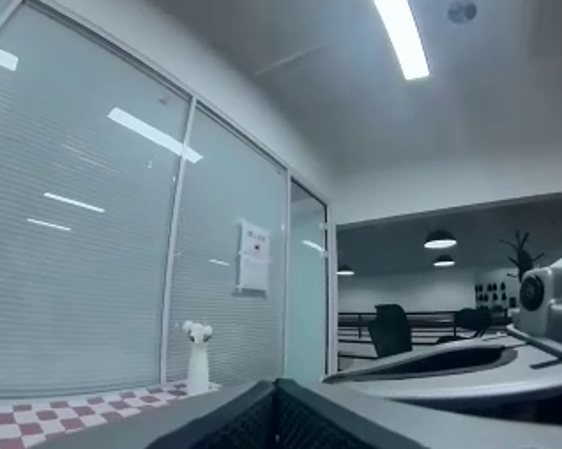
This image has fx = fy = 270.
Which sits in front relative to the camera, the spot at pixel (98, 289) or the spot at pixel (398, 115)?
The spot at pixel (98, 289).

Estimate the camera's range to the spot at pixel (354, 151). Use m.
3.25 m.

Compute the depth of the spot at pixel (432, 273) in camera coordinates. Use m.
4.07 m.

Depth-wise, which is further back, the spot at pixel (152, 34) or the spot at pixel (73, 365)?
The spot at pixel (152, 34).

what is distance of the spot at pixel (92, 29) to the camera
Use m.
0.98 m.

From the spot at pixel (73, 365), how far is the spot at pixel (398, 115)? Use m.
3.21 m.

